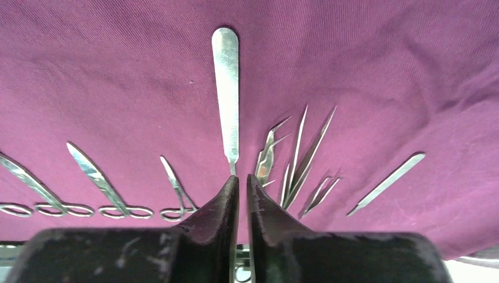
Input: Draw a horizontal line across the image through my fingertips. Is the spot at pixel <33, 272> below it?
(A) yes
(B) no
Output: A
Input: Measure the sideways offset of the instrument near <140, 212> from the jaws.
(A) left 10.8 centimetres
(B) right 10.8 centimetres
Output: A
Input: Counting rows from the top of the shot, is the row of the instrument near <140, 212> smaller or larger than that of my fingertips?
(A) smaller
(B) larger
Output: B
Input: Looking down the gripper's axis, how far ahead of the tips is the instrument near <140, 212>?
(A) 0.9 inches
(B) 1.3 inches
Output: B
